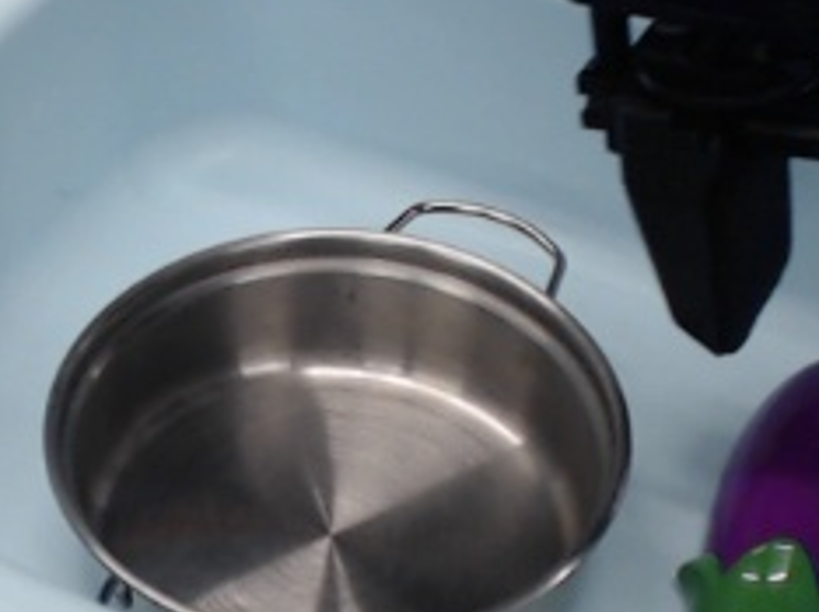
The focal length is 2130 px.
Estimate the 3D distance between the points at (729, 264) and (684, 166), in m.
0.024
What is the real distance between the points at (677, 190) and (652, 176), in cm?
0.4
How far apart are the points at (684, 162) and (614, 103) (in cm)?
1.8
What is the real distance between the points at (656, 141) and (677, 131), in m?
0.005
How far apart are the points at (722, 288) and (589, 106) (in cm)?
3.7
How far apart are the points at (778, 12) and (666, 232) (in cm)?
4.6
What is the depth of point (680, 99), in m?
0.326
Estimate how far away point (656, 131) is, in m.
0.330
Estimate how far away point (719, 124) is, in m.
0.330
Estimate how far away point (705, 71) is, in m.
0.331
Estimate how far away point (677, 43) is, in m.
0.330
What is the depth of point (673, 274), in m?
0.349
